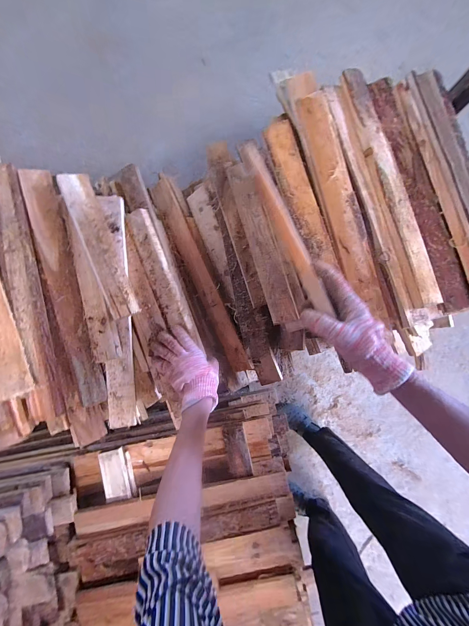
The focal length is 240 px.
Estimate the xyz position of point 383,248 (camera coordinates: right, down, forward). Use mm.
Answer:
(281, -122, 462)

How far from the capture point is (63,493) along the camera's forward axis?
0.59m

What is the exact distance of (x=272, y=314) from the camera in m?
0.50

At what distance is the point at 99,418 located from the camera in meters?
0.53

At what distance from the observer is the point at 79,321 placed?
0.51 metres

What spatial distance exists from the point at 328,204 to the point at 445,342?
37.00 inches

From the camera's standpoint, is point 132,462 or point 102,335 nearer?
point 102,335

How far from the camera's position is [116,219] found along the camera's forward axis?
0.53m

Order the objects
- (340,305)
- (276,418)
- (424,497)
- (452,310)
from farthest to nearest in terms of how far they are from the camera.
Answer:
(424,497), (276,418), (452,310), (340,305)

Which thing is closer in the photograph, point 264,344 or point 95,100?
point 264,344

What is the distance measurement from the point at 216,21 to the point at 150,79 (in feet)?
1.20

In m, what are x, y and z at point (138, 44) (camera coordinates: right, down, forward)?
(-0.443, -1.234, 1.127)

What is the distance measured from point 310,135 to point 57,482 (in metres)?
0.94

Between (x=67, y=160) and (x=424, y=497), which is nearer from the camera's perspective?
(x=424, y=497)

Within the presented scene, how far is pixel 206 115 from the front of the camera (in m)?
1.18

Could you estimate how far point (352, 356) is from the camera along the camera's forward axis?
31.2cm

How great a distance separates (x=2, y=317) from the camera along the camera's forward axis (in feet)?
1.45

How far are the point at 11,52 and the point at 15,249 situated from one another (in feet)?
4.72

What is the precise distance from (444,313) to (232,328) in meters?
0.44

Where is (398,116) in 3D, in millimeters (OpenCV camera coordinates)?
(340, -407, 508)

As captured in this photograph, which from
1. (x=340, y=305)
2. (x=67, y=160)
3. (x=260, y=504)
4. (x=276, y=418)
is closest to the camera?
(x=340, y=305)

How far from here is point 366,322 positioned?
315mm

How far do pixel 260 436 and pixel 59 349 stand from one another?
0.50m
